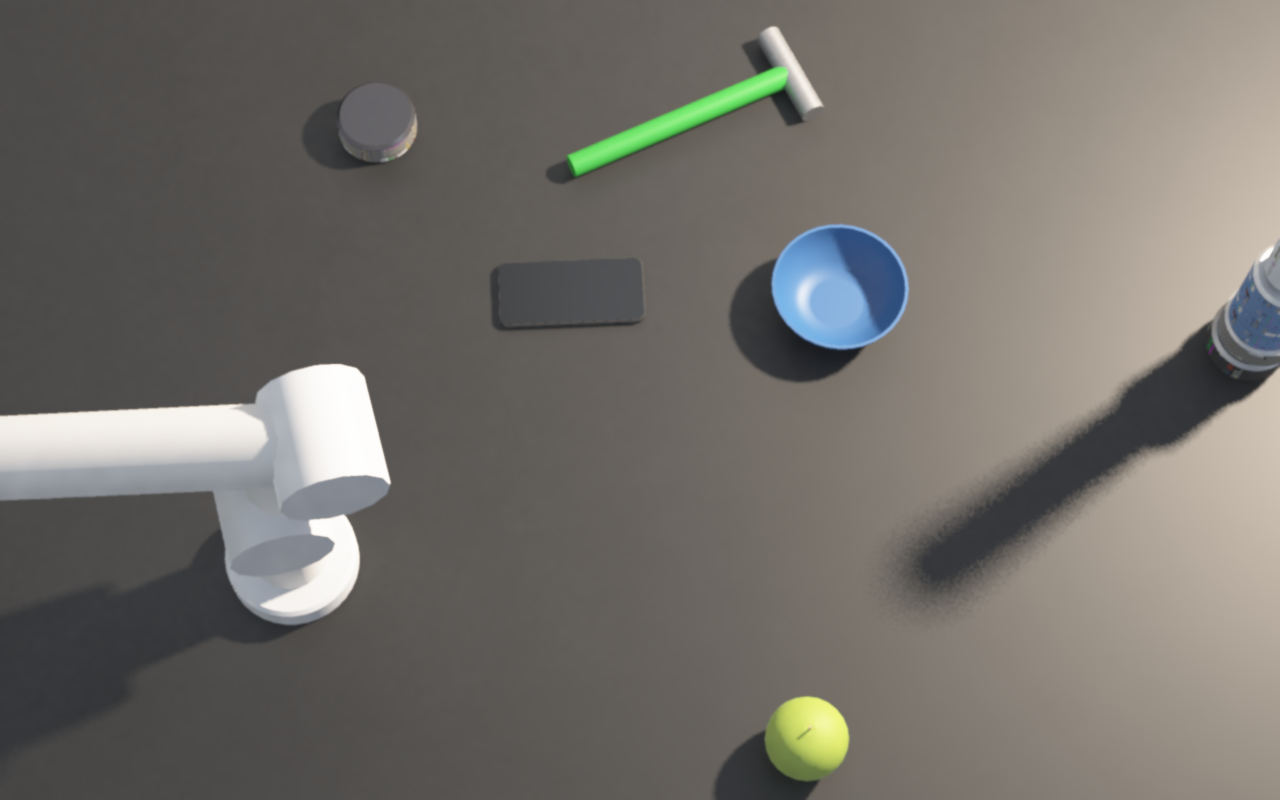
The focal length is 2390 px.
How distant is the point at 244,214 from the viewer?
101.22 inches

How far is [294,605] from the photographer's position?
7.776ft

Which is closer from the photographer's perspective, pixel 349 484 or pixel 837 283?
pixel 349 484

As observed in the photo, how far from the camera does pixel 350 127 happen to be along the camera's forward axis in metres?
2.573

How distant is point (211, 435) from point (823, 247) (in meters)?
0.734

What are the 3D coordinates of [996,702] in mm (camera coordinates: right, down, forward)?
(355, 301, 2377)

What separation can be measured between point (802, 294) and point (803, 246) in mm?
51

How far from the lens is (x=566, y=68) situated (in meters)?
2.643

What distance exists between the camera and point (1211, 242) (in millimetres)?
2572

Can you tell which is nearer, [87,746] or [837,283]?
[87,746]

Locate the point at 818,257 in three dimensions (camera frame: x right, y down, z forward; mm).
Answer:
(190, -152, 2543)

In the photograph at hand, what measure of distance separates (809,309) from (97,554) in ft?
2.562

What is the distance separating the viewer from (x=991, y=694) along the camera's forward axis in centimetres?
238.0

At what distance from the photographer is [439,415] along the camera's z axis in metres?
2.486

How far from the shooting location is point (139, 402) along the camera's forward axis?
248.7cm

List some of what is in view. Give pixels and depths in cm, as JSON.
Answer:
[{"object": "hammer", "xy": [710, 107], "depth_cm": 259.9}, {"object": "can", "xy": [376, 122], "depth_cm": 257.5}]

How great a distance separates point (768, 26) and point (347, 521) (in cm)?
74.2
